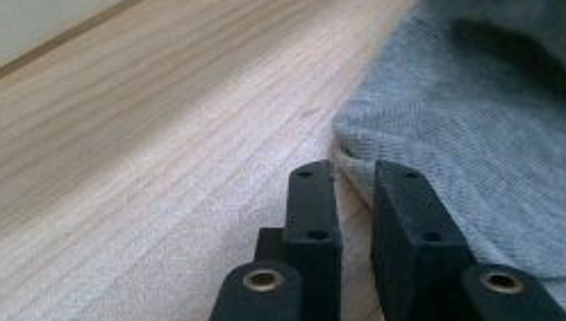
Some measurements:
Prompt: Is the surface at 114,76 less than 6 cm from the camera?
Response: Nope

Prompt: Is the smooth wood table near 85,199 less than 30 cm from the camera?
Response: Yep

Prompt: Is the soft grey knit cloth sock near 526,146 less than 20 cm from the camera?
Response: Yep

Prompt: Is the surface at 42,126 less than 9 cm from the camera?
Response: Nope

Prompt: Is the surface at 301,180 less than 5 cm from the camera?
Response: Nope

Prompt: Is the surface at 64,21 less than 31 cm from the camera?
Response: Yep

